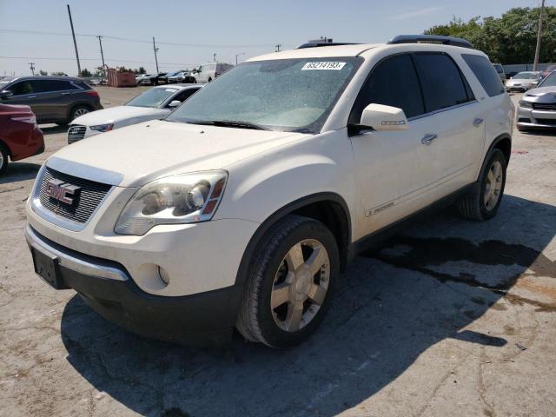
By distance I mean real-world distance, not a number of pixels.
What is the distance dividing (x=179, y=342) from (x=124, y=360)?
55 centimetres

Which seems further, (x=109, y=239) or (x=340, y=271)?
(x=340, y=271)

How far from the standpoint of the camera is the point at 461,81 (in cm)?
448

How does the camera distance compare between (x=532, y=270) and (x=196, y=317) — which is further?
(x=532, y=270)

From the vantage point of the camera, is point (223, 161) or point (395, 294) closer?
point (223, 161)

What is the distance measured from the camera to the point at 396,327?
312 centimetres

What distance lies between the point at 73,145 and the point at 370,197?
6.76ft

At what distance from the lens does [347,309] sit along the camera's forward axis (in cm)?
335

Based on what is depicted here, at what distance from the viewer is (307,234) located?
2707 millimetres

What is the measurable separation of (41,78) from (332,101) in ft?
47.7

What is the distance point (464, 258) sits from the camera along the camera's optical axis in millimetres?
4223

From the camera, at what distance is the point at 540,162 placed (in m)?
8.16

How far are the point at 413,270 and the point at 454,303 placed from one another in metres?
0.62

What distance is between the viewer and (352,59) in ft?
11.1

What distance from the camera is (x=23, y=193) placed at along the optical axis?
7016 millimetres

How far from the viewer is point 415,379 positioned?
2.58 metres

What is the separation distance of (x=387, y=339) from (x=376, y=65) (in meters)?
1.91

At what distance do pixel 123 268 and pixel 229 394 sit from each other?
88 cm

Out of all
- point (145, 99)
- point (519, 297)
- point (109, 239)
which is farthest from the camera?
point (145, 99)

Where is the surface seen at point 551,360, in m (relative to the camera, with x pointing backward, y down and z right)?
(-2.72, 0.88, 1.58)

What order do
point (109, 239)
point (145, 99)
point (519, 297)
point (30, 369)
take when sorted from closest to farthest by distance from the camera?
1. point (109, 239)
2. point (30, 369)
3. point (519, 297)
4. point (145, 99)

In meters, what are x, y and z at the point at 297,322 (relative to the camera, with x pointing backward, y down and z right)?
(-2.83, 0.69, 0.12)

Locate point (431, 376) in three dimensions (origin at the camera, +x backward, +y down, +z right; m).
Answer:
(-2.60, 0.93, 0.85)
